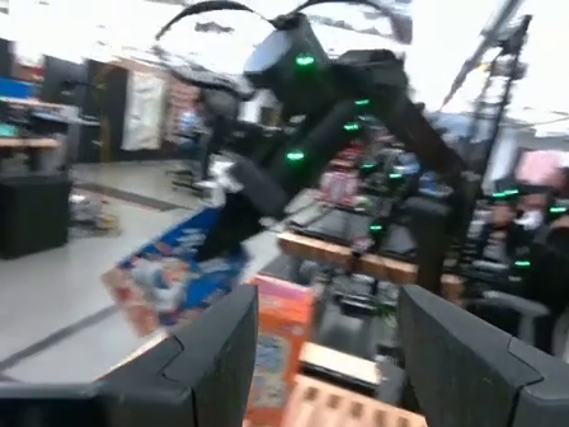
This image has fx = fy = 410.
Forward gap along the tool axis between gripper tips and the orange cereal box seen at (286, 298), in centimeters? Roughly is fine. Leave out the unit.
28
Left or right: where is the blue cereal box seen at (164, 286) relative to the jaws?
left
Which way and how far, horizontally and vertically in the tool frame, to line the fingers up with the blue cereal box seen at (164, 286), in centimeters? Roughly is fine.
left: 14, down: 13
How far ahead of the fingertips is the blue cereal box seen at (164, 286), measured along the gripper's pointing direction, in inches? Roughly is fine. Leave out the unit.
10
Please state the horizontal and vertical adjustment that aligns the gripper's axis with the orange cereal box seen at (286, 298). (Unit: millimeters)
left: 21, down: 153
